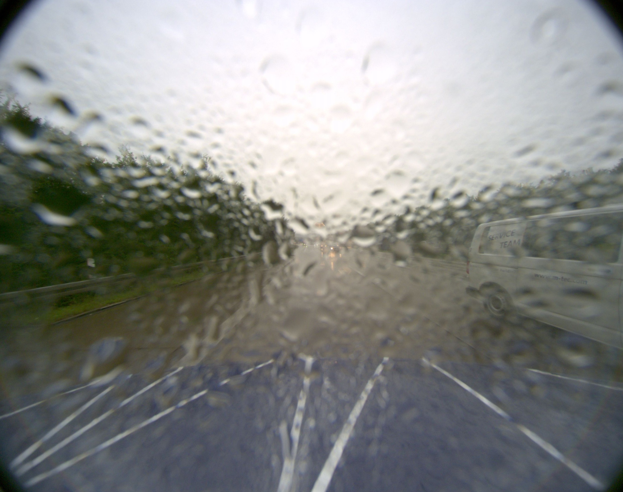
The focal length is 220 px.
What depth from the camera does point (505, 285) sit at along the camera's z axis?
3723 mm

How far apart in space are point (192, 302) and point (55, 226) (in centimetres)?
649

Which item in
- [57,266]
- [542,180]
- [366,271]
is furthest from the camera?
[542,180]

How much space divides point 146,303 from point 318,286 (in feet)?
18.8

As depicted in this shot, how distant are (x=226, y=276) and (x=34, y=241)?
7.50 m

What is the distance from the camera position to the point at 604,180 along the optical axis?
34295mm

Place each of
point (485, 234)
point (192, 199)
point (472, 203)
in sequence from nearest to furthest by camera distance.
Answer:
point (485, 234) → point (192, 199) → point (472, 203)

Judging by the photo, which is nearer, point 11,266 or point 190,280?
point 11,266

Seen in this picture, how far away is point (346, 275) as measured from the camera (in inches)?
444

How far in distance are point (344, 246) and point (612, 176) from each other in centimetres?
5366

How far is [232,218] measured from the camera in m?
26.7

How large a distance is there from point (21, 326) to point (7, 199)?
5458mm

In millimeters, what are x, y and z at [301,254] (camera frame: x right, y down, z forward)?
(-1637, 936, 32025)

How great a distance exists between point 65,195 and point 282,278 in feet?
30.8

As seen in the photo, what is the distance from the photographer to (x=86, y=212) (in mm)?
9247

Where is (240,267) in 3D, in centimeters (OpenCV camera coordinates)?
(-522, 139, 1576)

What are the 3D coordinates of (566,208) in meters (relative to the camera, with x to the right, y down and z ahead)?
(38.29, -6.06, 32.97)

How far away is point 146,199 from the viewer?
1241 cm

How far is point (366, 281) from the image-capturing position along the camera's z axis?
30.5ft

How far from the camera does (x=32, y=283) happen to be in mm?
7241

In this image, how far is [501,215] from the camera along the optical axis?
4137cm

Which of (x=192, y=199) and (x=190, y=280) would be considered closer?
(x=190, y=280)

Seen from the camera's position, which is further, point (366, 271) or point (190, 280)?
point (366, 271)
